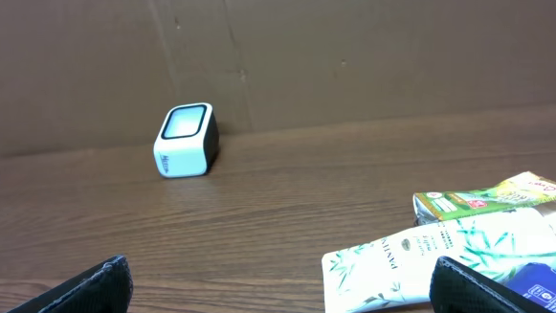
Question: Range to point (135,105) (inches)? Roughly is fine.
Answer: 26

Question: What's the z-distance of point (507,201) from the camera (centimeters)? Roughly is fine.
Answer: 29

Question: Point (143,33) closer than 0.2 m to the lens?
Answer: no

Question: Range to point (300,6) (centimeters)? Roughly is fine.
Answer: 53

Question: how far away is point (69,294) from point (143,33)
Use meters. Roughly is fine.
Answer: 0.62

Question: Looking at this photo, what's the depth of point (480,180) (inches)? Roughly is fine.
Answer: 15

